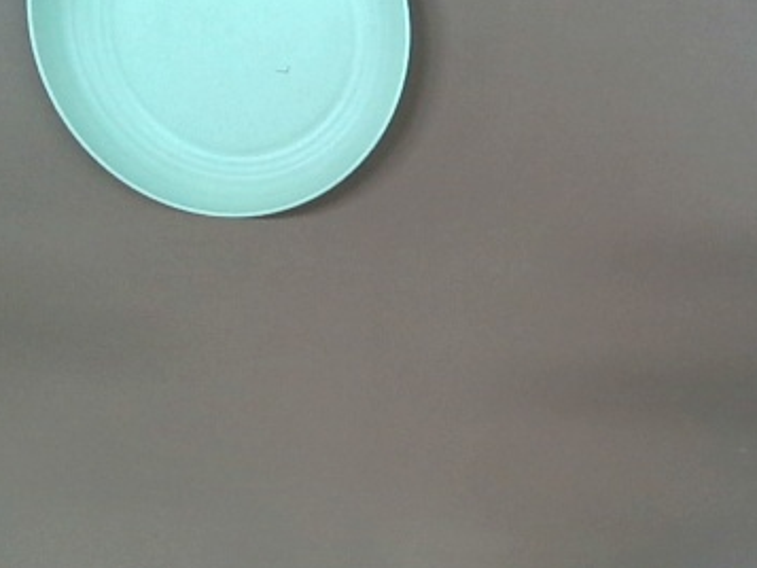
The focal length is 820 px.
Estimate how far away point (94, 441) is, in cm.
59.5
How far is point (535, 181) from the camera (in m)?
0.537
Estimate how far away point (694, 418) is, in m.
0.587
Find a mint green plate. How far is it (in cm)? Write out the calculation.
Location: (219, 15)
Endpoints: (28, 16), (408, 16)
Apparent span = 408 - 28 = 380 px
True span ≈ 22.7 cm
Distance from the camera = focal length × true span / apparent span = 820 × 22.7 / 380 = 49.0 cm
